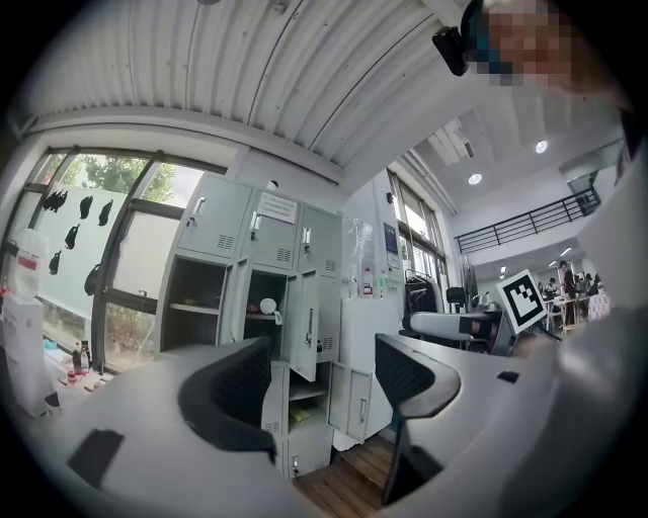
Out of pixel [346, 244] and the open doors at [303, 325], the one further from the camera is pixel [346, 244].
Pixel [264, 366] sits 7.5 centimeters from the camera.
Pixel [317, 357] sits 72.8 centimeters from the camera.
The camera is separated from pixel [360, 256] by 114.6 centimeters.
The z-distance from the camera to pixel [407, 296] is 196.4 centimeters.
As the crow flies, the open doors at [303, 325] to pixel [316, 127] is 178.6 centimeters.
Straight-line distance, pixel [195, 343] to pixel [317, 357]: 76.3 centimeters.
